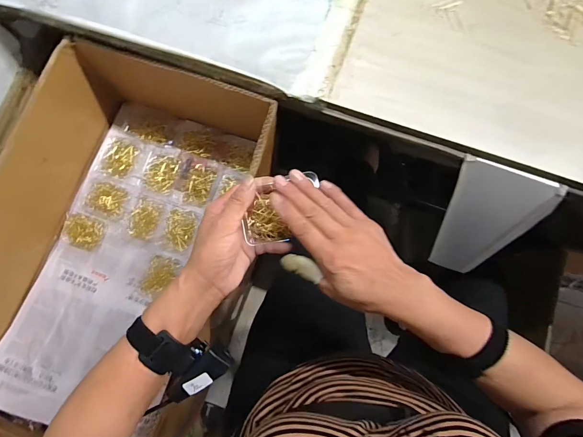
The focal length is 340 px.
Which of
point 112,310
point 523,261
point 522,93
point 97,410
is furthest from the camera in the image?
point 523,261

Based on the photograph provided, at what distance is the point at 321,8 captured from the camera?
18.31 inches

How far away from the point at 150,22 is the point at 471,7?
1.366ft

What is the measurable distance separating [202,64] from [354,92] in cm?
20.1

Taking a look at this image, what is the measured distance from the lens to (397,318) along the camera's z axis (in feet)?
1.07

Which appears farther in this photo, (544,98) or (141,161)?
(141,161)

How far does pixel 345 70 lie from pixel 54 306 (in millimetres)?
577

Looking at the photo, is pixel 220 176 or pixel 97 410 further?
pixel 220 176

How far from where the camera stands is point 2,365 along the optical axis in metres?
0.49

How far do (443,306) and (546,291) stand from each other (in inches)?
21.13

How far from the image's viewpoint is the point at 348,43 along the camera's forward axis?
459 mm

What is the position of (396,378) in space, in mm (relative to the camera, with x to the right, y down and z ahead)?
(141, 218, 462)

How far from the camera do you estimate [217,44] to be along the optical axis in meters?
0.45

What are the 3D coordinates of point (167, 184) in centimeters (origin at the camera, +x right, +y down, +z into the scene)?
(-21.7, -5.9, 58.0)

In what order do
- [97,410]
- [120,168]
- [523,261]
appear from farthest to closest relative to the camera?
1. [523,261]
2. [120,168]
3. [97,410]

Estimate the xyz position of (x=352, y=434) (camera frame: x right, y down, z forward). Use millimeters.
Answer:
(55, 198, 305)

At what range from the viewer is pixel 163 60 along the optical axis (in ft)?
1.52

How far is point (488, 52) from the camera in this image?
18.06 inches

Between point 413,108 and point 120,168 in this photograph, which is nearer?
point 413,108

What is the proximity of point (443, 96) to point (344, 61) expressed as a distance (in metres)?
0.13

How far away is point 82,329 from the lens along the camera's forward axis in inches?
20.63

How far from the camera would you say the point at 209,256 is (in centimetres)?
31.4

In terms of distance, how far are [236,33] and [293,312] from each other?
49.4 centimetres
